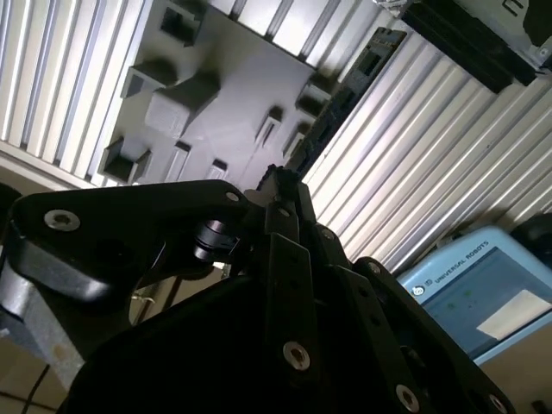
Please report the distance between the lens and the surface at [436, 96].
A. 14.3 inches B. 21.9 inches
A
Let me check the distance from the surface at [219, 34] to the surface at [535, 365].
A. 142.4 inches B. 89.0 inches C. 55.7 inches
B
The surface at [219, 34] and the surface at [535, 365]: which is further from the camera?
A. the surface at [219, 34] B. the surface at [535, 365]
B
